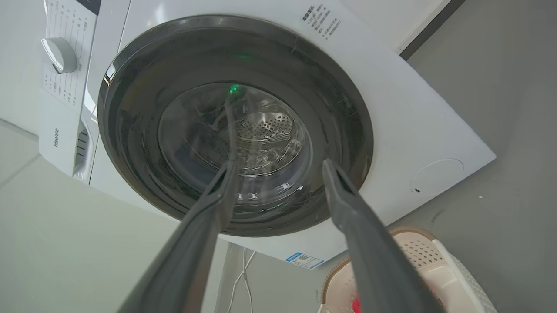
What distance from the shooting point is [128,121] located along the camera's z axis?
0.370 m

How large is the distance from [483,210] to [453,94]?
36.3cm

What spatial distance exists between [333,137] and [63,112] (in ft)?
1.709

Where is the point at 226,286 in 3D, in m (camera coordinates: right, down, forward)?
(-0.310, 0.839, 1.358)

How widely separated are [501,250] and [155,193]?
707mm

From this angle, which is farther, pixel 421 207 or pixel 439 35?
pixel 439 35

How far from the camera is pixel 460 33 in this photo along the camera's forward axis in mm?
694

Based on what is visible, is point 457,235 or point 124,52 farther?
point 457,235

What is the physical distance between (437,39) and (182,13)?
2.986 ft

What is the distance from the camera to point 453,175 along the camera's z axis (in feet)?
1.568

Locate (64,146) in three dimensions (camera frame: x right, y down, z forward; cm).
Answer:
(-45.1, -1.8, 44.7)

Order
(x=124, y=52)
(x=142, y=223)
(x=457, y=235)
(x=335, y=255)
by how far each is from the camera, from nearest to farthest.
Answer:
1. (x=124, y=52)
2. (x=457, y=235)
3. (x=335, y=255)
4. (x=142, y=223)

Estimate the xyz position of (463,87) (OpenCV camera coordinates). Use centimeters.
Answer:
(54.6, -19.5, 60.7)

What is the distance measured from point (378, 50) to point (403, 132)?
0.170 meters

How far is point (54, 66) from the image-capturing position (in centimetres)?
35.2

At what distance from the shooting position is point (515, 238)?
373 mm

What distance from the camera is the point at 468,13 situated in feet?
2.298

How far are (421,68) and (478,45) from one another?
18.5cm

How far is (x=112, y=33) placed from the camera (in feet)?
1.081

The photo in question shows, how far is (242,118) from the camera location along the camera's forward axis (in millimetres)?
438

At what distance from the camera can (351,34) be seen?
0.305m

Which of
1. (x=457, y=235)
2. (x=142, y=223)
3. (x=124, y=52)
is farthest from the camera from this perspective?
(x=142, y=223)

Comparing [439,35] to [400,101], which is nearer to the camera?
[400,101]
